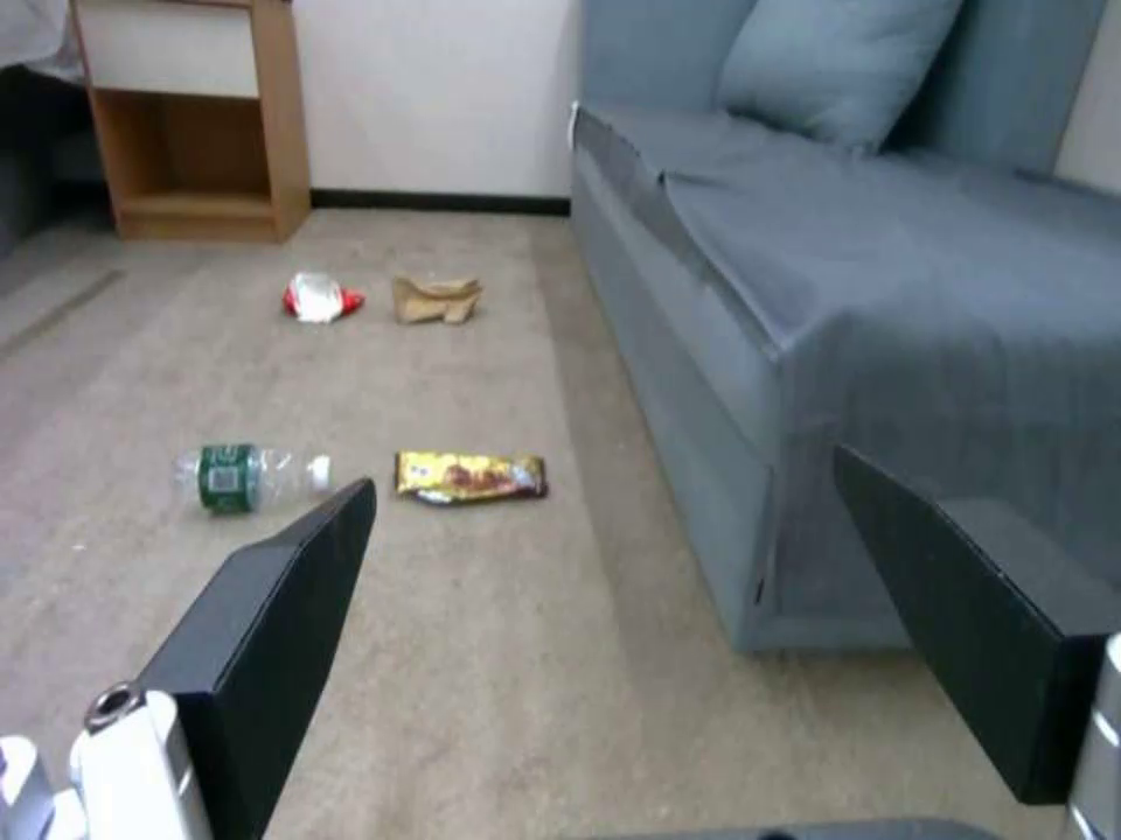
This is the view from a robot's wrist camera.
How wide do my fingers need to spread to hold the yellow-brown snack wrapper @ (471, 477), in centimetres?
6.4 centimetres
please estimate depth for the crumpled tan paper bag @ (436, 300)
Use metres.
1.195 metres
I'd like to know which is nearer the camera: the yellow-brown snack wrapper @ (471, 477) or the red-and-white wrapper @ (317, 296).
The yellow-brown snack wrapper
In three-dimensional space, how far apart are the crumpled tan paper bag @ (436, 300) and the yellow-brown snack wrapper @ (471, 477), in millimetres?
504 millimetres
